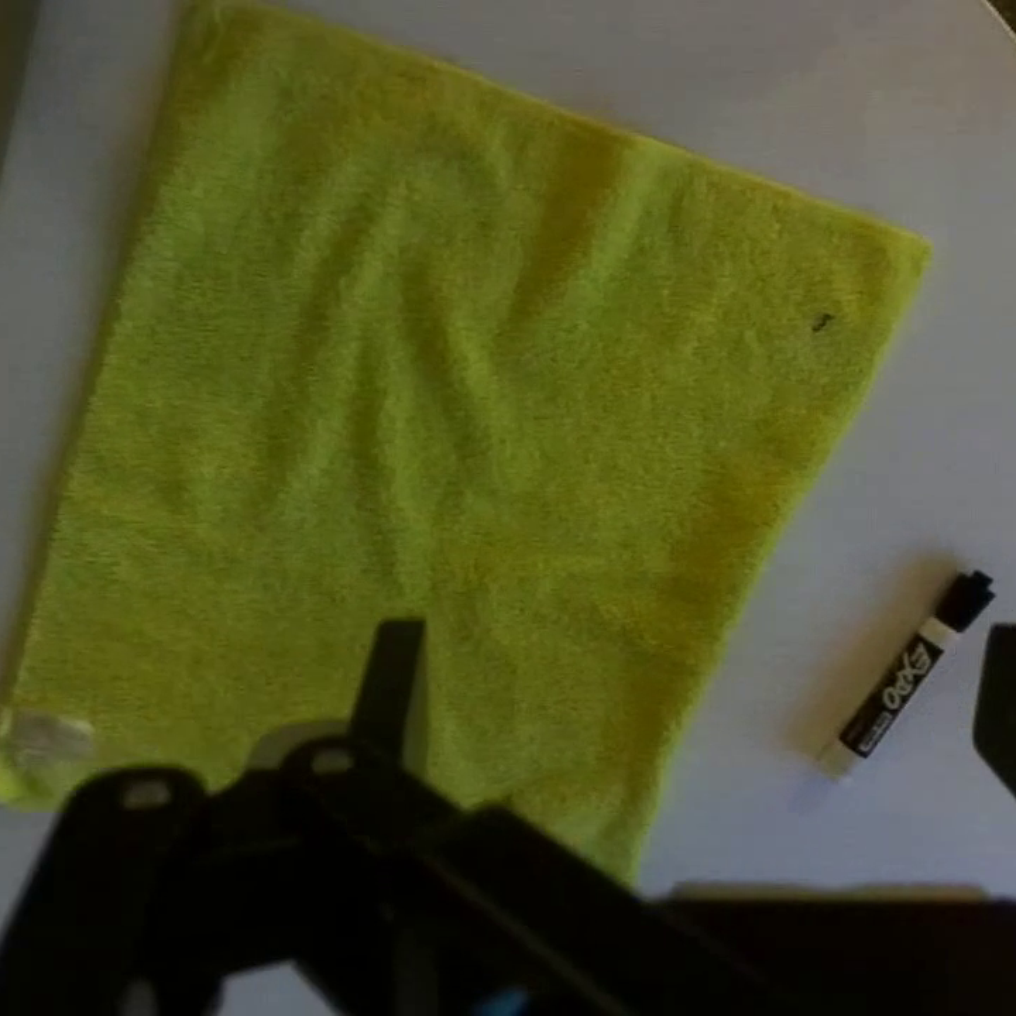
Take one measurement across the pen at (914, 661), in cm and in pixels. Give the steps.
Physical size ≈ 10.7 cm
Endpoints: (845, 751), (984, 573)
Size in pixels = √((984 - 845)² + (751 - 573)²) = 226 px
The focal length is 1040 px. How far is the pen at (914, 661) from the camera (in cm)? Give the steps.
Depth = focal length · physical size / size in pixels = 1040 · 10.7 / 226 = 49.2 cm
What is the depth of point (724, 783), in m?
0.512
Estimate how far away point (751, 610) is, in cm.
48.0
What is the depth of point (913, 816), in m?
0.527
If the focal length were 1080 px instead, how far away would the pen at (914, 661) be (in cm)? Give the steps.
Depth = focal length · physical size / size in pixels = 1080 · 10.7 / 226 = 51.1 cm
